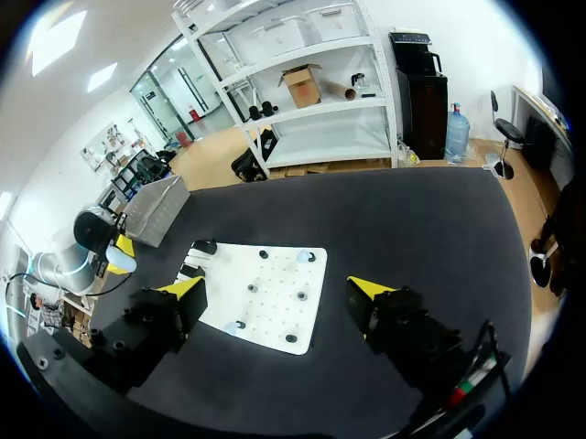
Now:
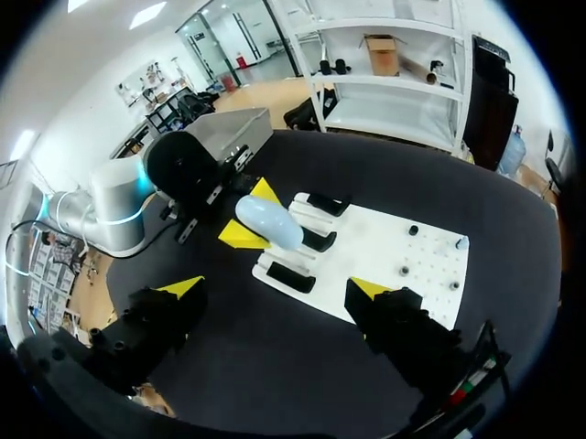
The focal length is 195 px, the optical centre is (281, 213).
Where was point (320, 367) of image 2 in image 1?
[207, 365]
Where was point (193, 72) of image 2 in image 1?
[150, 132]
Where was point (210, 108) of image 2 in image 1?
[166, 168]
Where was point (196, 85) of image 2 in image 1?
[154, 144]
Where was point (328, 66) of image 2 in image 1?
[256, 110]
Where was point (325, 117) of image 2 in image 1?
[265, 159]
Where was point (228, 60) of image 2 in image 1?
[180, 116]
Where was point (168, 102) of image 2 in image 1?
[130, 165]
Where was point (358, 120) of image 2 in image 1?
[296, 154]
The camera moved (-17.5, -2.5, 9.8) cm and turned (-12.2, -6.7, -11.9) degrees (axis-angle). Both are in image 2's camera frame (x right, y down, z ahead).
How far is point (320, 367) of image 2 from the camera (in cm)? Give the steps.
Match in image 1: (207, 365)
Lens distortion: too large to triangulate
Estimated depth: about 17.5 cm
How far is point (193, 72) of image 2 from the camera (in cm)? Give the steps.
Match in image 1: (150, 132)
Lens distortion: too large to triangulate
Estimated depth: about 297.2 cm
